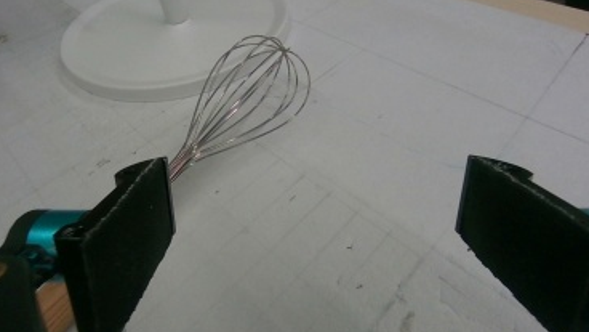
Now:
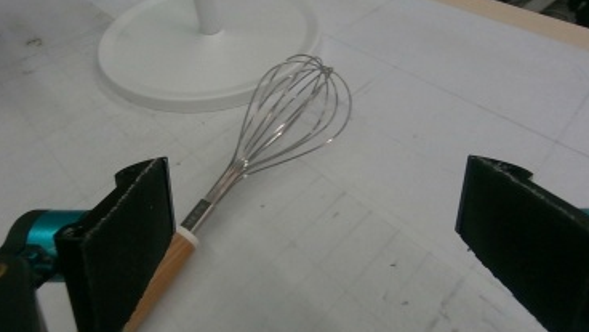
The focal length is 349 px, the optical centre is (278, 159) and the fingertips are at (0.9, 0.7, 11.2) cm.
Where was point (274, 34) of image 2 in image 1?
[239, 21]
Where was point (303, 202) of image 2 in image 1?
[258, 187]
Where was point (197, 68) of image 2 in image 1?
[159, 57]
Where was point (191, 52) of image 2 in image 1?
[155, 42]
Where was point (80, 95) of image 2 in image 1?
[41, 89]
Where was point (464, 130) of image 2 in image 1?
[432, 109]
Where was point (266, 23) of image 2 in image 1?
[232, 10]
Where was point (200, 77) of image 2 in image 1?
[161, 66]
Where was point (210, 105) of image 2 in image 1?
[169, 92]
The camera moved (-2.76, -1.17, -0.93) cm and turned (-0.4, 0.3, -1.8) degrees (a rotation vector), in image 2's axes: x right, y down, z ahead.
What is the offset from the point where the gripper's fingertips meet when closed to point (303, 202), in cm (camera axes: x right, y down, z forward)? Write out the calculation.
In image 1: (258, 187)
Lens distortion: small
With the camera's turn undone = (258, 187) rotated by (0.4, -0.3, 1.8) degrees = (255, 184)
Shift in x = 255 - 303 = -48 px
Pixels from centre = 255 - 278 = -23 px
Depth = (focal length * move right - pixels from centre * move ahead) / shift = (349 * (-2.76) - (-23) * (-0.93)) / (-48) = (-963.24 - 21.39) / (-48) = -984.63 / (-48) = 20.5 cm
Right of the camera = (x - centre x) * depth / focal length = (303 - 278) * 20.5 / 349 = 1.5 cm
Down from the camera = (y - centre y) * depth / focal length = (202 - 159) * 20.5 / 349 = 2.5 cm
Offset = (right, down, depth) - fingertips = (1.5, 2.5, 20.5) - (0.9, 0.7, 11.2) = (0.6, 1.8, 9.3) cm
Is that point where the fingertips would close? no
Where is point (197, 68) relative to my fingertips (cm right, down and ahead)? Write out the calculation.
In image 1: (159, 57)
Lens distortion: small
With the camera's turn undone = (159, 57) rotated by (0.4, -0.3, 1.8) degrees = (160, 50)
Shift in x = 160 - 197 = -37 px
Pixels from centre = 160 - 278 = -118 px
Depth = (focal length * move right - pixels from centre * move ahead) / shift = (349 * (-2.76) - (-118) * (-0.93)) / (-37) = (-963.24 - 109.74) / (-37) = -1072.98 / (-37) = 29.0 cm
Right of the camera = (x - centre x) * depth / focal length = (197 - 278) * 29.0 / 349 = -6.7 cm
Down from the camera = (y - centre y) * depth / focal length = (68 - 159) * 29.0 / 349 = -7.6 cm
Offset = (right, down, depth) - fingertips = (-6.7, -7.6, 29.0) - (0.9, 0.7, 11.2) = (-7.6, -8.3, 17.8) cm
Is that point where the fingertips would close? no
